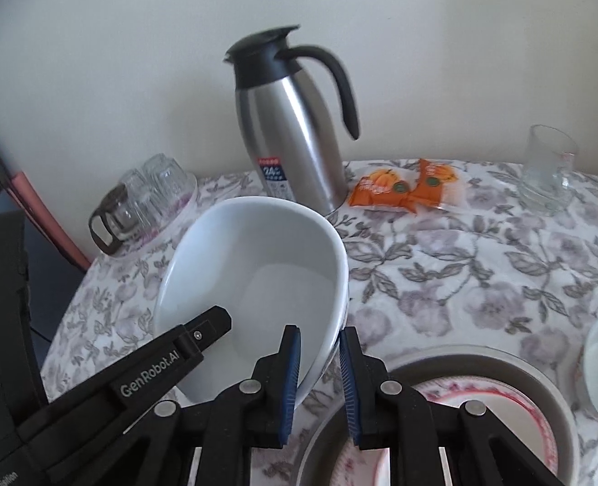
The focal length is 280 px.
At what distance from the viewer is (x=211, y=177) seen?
0.62 metres

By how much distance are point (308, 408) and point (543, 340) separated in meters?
0.26

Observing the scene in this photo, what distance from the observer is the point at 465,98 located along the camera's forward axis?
0.36 m

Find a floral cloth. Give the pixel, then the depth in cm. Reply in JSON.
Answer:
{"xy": [470, 276], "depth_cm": 27.9}

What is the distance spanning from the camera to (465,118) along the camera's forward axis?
15.36 inches

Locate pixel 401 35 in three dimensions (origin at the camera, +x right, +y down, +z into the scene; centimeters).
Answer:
(15.0, -32.7, 32.4)

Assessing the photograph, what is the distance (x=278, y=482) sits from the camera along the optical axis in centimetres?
19.3

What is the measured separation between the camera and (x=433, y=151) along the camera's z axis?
1.503 feet

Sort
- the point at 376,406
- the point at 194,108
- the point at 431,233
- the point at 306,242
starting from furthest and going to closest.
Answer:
the point at 194,108
the point at 431,233
the point at 306,242
the point at 376,406

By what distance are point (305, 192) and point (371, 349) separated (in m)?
0.23

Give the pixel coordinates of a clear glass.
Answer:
[545, 171]

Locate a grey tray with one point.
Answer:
[552, 399]

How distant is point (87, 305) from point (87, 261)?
3.907 ft

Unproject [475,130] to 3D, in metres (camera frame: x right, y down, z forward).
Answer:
(0.311, -0.207, 0.397)

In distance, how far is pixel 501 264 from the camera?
0.887 ft

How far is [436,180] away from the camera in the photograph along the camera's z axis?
342 millimetres

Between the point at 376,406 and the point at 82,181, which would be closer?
the point at 376,406

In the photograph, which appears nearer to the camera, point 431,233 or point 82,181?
point 431,233

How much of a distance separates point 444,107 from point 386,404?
1.582ft

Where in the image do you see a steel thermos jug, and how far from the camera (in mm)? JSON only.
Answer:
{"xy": [297, 134], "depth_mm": 332}

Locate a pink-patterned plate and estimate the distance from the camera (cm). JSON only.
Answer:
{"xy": [525, 413], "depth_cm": 13.2}

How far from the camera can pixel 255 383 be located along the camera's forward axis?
2.96 inches
